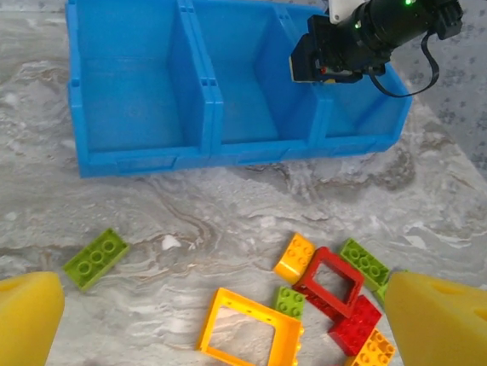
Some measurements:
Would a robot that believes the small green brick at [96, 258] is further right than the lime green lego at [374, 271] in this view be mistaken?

yes

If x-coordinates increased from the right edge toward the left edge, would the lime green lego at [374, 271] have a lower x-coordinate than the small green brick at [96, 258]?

yes

